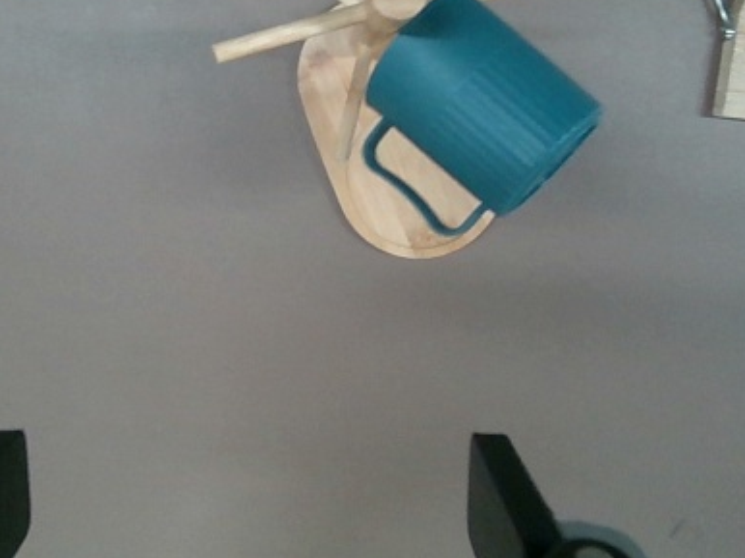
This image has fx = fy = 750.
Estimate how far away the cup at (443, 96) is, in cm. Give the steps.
Real size ≈ 9.9 cm
Opposite edges: (390, 45), (537, 187)
Apparent size = √((537 − 390)² + (187 − 45)²) = 204 px
Distance from the camera = focal length × real size ÷ apparent size = 750 × 9.9 ÷ 204 = 36.4 cm
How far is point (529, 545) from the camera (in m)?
0.114
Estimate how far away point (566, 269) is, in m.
0.625
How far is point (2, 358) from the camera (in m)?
0.647
